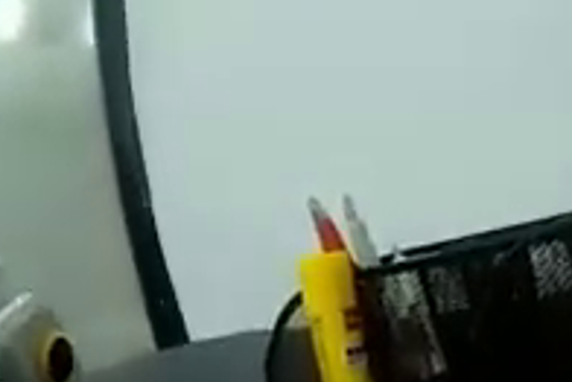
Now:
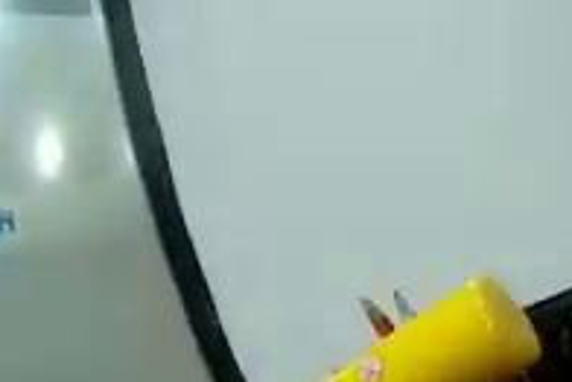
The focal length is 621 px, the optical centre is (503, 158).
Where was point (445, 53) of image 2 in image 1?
out of view
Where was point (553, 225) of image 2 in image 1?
[504, 162]
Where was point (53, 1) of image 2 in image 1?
out of view
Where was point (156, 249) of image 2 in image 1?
[99, 124]
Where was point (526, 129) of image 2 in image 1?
[496, 61]
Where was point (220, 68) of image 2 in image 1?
out of view
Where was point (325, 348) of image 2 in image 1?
[252, 250]
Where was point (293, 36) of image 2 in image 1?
out of view
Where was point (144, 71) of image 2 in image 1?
out of view
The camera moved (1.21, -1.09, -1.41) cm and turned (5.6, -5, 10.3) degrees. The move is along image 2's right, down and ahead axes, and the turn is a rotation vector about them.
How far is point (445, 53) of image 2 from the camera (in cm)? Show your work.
In image 1: out of view, so can't triangulate
Estimated depth ≈ 75.1 cm
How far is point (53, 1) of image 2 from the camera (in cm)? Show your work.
In image 1: out of view, so can't triangulate
Estimated depth ≈ 107.5 cm
